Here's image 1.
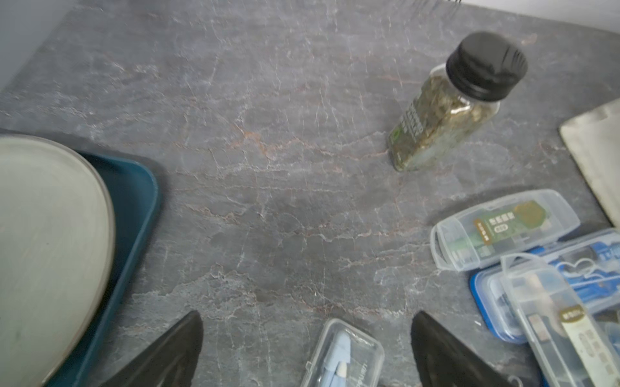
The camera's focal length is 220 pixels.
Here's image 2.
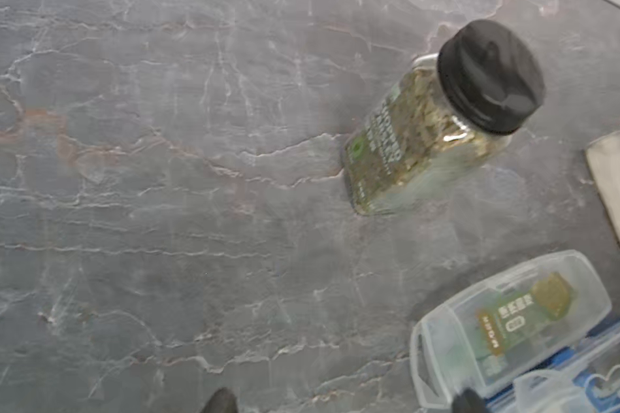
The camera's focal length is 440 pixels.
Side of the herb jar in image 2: right.
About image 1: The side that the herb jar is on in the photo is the right.
